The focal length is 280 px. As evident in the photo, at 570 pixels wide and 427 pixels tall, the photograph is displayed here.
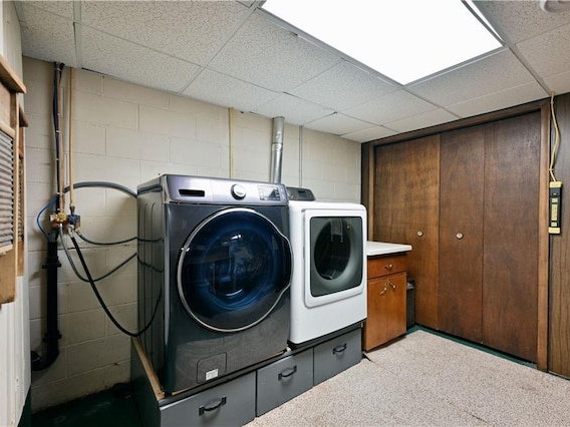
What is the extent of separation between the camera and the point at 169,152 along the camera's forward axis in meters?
2.15

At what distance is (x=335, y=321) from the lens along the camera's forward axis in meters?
2.03

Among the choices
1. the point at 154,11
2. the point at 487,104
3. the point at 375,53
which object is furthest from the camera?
the point at 487,104

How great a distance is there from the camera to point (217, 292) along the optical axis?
148 cm

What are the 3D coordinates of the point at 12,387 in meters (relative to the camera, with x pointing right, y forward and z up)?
(-1.09, 1.15, -0.70)

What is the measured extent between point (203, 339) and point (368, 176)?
2.74m

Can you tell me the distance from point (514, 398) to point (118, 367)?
2.67 meters

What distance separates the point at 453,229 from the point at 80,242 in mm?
3124

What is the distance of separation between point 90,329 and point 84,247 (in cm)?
55

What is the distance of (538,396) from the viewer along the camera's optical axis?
1.84 m

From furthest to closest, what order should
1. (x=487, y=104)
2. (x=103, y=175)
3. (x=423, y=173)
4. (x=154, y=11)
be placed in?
(x=423, y=173) > (x=487, y=104) > (x=103, y=175) > (x=154, y=11)

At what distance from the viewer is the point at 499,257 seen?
2456 millimetres

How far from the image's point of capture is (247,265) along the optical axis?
1.59 m

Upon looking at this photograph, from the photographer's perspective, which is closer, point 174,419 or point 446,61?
point 174,419

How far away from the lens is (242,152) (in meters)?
2.54

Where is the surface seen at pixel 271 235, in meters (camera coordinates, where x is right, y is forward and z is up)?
(-0.08, 1.68, -0.13)

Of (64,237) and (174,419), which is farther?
(64,237)

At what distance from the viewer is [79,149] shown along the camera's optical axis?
5.99 ft

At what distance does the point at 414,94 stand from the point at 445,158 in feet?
3.32

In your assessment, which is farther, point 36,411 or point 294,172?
point 294,172

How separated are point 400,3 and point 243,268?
1473mm

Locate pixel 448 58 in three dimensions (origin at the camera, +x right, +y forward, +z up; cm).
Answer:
(96, 164, 92)

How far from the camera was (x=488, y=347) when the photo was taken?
252cm
